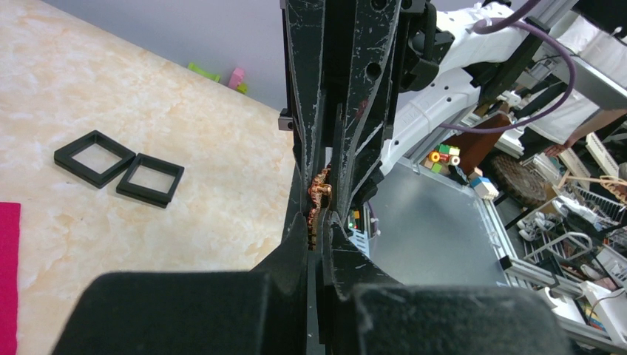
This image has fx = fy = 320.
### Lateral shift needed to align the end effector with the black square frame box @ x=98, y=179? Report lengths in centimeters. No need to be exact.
Probably 30 cm to the left.

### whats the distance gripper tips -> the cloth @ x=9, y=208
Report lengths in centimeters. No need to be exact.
42 cm in a straight line.

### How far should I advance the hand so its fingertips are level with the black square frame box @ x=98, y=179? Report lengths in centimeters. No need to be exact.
19 cm along the approach axis.

